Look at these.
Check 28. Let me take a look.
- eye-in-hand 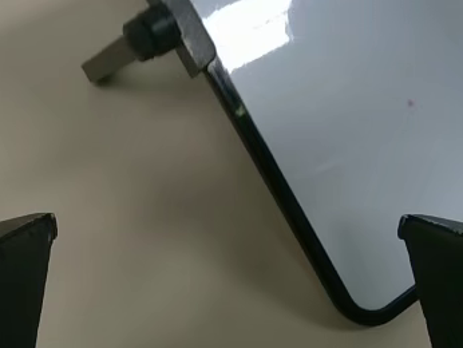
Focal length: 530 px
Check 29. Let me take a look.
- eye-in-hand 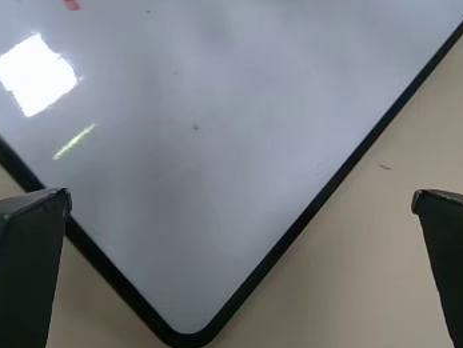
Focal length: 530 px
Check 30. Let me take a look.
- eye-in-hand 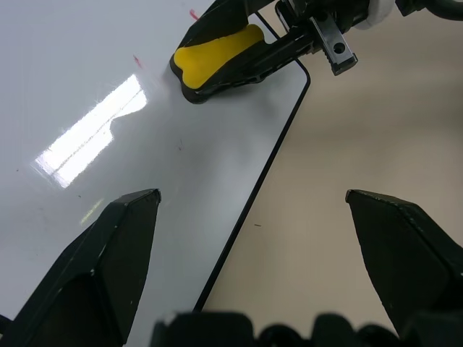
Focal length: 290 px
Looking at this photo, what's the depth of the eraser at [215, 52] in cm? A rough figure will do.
17

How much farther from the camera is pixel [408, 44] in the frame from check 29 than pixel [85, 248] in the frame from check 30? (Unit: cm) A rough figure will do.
15

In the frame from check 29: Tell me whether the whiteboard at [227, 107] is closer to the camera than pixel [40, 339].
Nope

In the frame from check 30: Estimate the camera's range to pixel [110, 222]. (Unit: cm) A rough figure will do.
7

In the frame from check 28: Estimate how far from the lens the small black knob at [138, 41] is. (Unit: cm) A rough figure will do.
14

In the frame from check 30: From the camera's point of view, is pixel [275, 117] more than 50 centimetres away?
Nope

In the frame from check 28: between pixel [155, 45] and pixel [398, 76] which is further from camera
pixel [398, 76]

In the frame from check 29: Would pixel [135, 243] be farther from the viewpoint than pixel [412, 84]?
Nope

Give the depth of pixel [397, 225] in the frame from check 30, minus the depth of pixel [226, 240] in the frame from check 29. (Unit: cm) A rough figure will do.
-9

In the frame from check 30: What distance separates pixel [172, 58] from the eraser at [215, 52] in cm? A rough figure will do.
3

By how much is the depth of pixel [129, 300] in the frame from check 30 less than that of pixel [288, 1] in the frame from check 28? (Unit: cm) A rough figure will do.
8

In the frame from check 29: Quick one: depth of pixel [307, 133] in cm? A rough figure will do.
19

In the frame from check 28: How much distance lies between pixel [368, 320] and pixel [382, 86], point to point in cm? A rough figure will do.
7

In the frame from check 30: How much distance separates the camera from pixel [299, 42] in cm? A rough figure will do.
16

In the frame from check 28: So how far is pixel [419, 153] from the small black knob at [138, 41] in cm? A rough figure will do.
9

